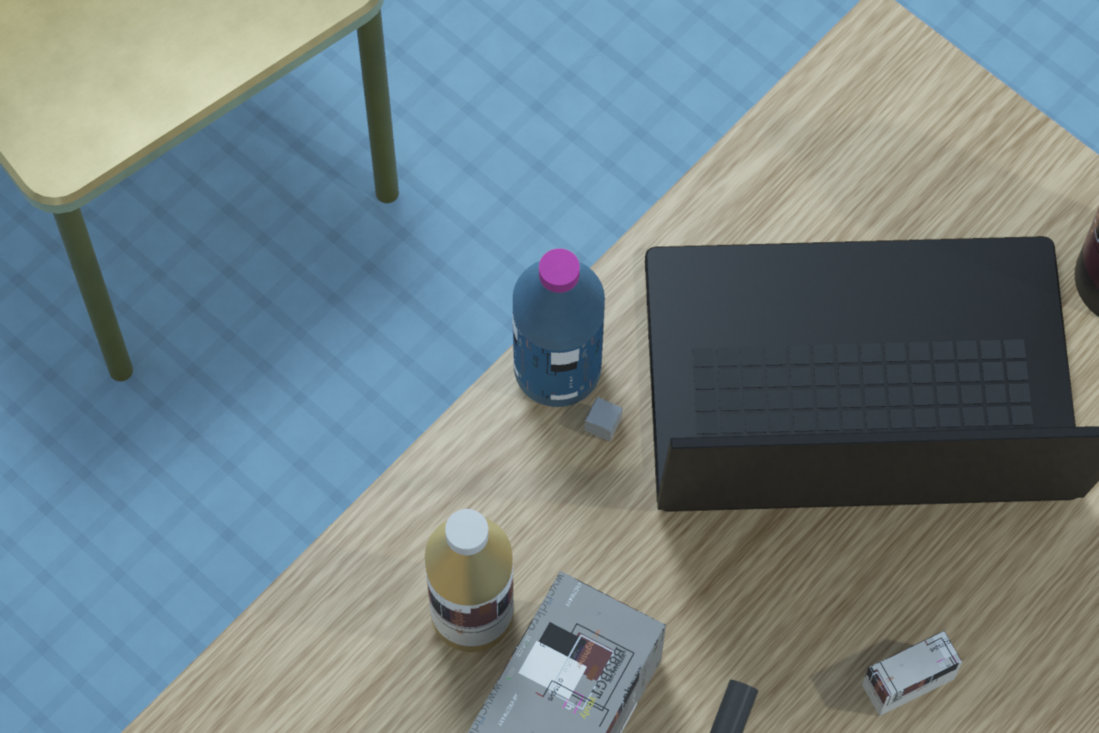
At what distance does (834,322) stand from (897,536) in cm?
18.2

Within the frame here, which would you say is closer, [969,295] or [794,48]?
[969,295]

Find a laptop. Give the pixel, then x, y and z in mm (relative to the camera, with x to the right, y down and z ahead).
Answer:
[862, 373], at (247, 6, 2200)

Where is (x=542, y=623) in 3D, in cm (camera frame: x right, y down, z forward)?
(-0.5, 18.8, 204.0)

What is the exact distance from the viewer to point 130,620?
310.0 centimetres

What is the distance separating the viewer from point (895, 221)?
7.439 ft

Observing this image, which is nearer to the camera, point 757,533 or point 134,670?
point 757,533

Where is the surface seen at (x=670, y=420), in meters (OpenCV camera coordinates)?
(0.094, 0.042, 2.183)

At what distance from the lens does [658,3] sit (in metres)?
3.421

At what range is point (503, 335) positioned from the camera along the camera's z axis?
3241 millimetres

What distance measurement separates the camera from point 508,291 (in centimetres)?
326.4

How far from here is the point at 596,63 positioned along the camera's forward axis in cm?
338.6

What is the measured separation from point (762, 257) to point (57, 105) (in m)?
0.916

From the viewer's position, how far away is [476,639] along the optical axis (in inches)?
82.28

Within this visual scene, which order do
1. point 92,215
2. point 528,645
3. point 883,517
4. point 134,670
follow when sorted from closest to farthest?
point 528,645, point 883,517, point 134,670, point 92,215

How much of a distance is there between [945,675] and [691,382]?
307mm

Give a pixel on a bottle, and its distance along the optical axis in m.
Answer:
(470, 581), 1.992 m

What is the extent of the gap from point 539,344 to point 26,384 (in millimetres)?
1266

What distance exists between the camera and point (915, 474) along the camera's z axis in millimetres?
2063
